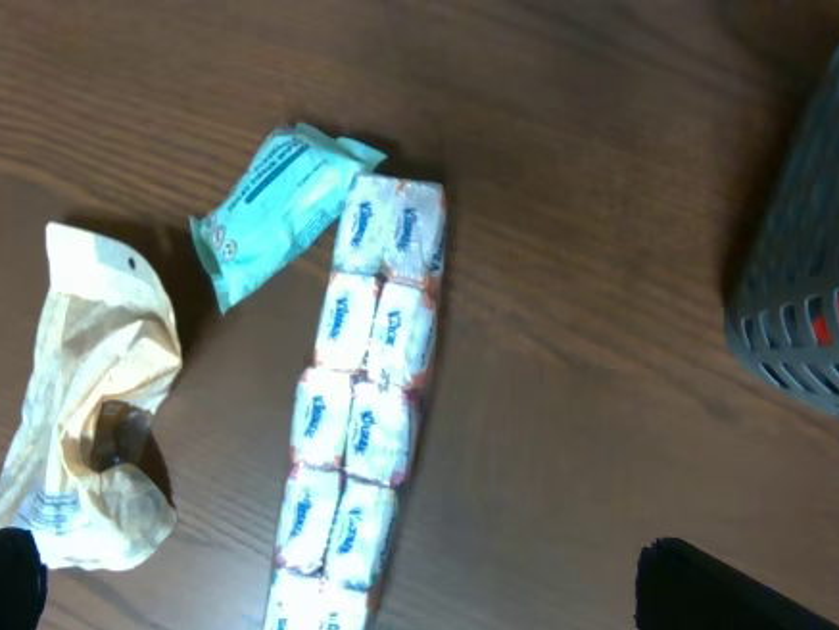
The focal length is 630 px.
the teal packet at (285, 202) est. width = 5.6 cm
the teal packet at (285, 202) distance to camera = 36.8 cm
